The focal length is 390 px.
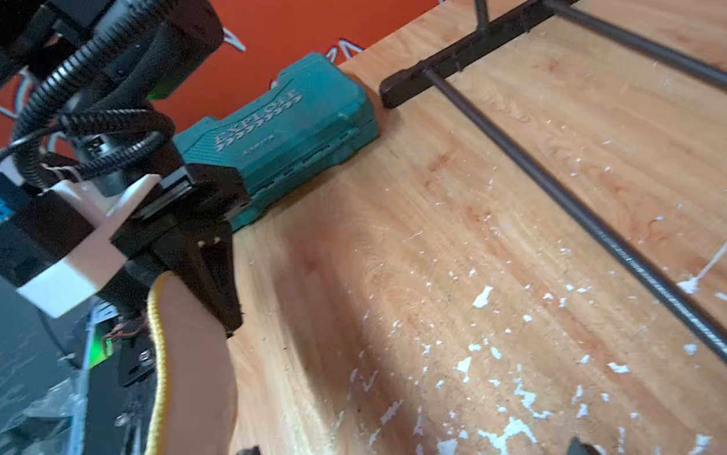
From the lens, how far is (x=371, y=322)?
1.065ft

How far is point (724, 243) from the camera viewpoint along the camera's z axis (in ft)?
0.807

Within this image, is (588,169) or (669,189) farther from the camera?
(588,169)

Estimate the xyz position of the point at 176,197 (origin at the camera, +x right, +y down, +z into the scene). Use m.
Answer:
(-0.114, -0.017, 0.260)

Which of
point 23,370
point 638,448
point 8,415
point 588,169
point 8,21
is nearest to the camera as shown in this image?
point 638,448

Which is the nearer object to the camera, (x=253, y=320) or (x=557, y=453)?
(x=557, y=453)

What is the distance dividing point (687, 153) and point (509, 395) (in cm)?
25.0

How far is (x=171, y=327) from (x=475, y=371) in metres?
0.189

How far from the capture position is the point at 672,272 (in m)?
0.249

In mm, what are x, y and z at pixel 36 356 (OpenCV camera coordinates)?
(-355, 134, 475)

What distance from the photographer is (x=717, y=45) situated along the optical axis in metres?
0.364

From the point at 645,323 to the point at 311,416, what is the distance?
246mm

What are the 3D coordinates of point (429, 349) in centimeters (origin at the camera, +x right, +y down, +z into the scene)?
(5.2, 8.7, 28.9)

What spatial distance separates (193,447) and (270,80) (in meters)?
0.623

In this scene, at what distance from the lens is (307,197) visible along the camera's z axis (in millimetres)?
466

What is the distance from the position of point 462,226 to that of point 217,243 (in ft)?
0.665

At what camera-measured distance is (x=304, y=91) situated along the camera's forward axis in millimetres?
511

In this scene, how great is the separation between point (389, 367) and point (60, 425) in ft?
1.052

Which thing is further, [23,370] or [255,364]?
[23,370]

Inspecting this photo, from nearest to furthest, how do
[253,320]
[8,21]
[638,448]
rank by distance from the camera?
[638,448] → [8,21] → [253,320]

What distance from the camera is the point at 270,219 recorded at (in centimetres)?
46.8

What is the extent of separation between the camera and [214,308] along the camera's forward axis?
268 millimetres

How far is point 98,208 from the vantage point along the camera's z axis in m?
0.216
